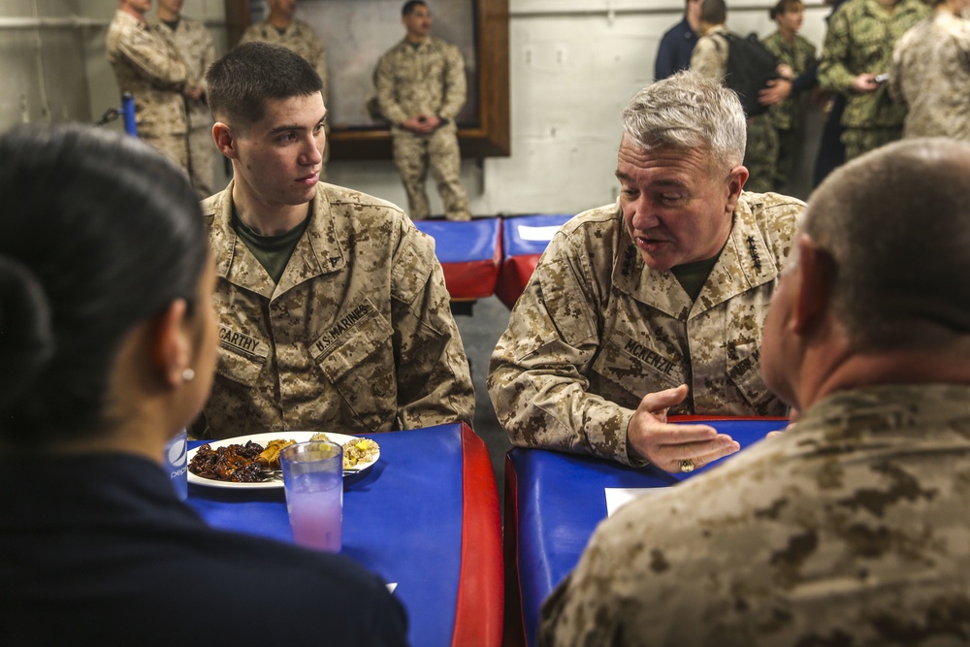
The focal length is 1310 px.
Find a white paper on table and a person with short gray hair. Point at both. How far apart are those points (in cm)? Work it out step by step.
White paper on table: pixel (625, 497), depth ≈ 181.8 cm
Person with short gray hair: pixel (651, 296), depth ≈ 220.4 cm
Difference across the image ≈ 29.9 cm
Depth difference = 220.4 - 181.8 = 38.6 cm
Straight-line distance = sqrt(difference across the image^2 + depth difference^2) = sqrt(29.9^2 + 38.6^2) = 48.8 cm
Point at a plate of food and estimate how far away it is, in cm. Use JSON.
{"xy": [266, 459], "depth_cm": 188.7}
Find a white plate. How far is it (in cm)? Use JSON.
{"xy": [264, 441], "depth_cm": 197.9}
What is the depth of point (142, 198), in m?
1.202
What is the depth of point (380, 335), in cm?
233.9
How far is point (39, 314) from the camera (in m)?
1.153
